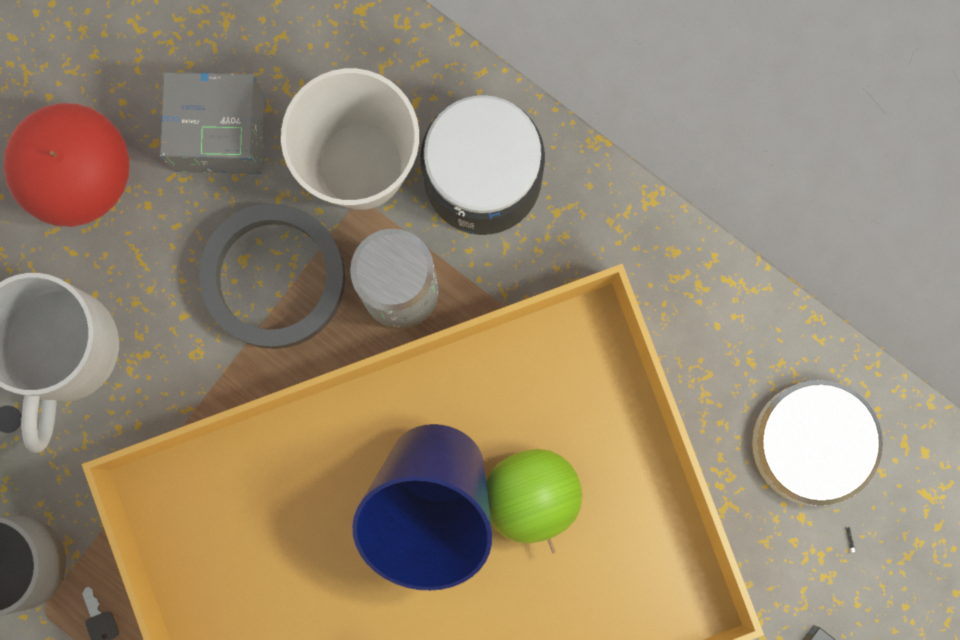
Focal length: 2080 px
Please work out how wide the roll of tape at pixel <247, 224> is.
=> My estimate is 0.10 metres.
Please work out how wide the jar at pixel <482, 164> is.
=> My estimate is 0.08 metres.
